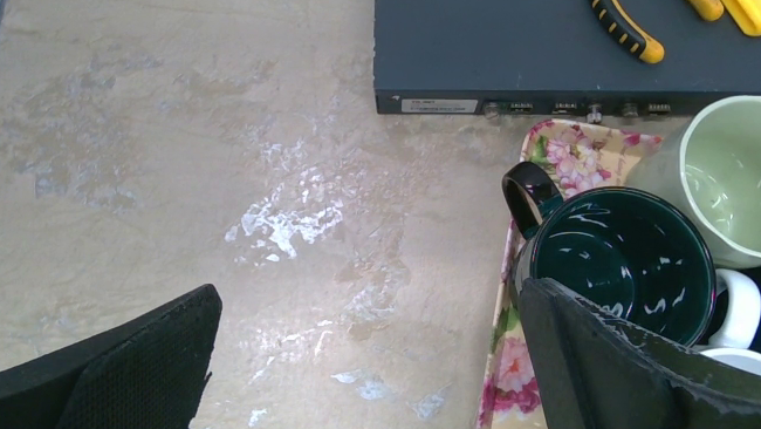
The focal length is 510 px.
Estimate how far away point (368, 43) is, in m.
0.368
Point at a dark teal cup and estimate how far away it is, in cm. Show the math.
Pixel: (615, 244)
Endpoints: (514, 220), (714, 284)
Size in the image = sqrt((714 - 514)^2 + (284 - 220)^2) = 210 px
Physical size ≈ 11.2 cm
Distance from the camera = focal length * physical size / size in the image = 510 * 11.2 / 210 = 27.2 cm
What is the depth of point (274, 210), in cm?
33.9
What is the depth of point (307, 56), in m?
0.365
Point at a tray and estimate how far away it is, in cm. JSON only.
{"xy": [588, 154], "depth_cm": 34.4}
